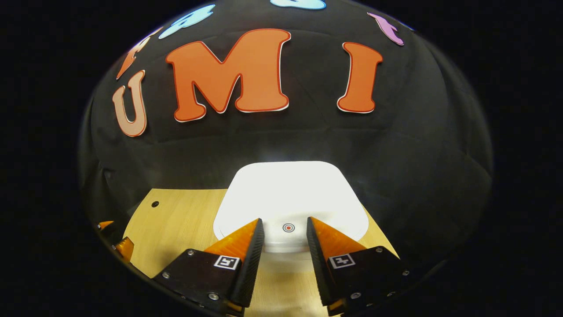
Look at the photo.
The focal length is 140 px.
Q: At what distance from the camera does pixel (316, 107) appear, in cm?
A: Around 36.8 cm.
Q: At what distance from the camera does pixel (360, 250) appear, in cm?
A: Around 6.6 cm.
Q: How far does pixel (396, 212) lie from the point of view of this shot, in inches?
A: Around 21.5 in.
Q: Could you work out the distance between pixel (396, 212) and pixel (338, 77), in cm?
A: Around 79.6 cm.
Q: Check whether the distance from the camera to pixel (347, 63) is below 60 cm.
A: Yes.
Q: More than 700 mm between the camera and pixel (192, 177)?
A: No.
